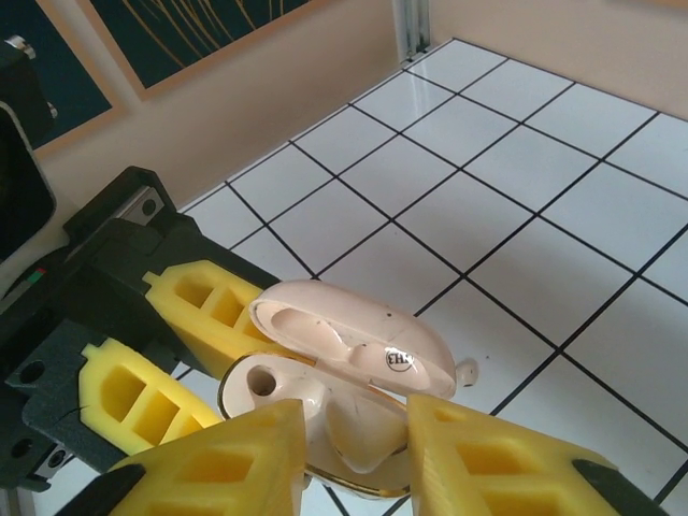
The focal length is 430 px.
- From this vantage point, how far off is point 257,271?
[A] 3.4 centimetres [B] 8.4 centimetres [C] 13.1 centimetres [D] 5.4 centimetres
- C
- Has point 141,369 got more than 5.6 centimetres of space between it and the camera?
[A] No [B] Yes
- B
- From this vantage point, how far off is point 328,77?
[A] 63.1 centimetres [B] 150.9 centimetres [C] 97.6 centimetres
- A
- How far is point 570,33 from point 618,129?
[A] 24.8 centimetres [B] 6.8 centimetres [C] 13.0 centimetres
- C
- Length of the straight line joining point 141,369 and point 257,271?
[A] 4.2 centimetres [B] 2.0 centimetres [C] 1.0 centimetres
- A
